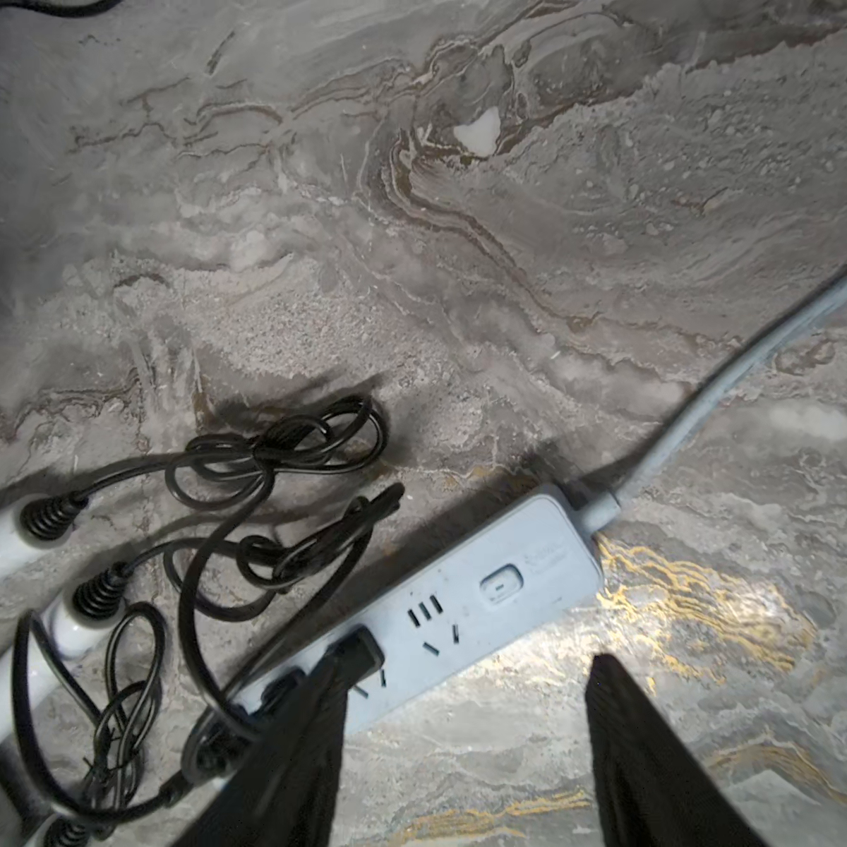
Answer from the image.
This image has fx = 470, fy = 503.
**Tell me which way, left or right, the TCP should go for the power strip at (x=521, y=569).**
right

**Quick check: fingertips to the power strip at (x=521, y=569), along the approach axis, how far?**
8.5cm

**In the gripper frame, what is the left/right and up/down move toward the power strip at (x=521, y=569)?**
2.0cm to the right / 5.1cm down

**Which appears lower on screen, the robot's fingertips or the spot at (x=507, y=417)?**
the robot's fingertips

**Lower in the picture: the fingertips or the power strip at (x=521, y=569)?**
the fingertips

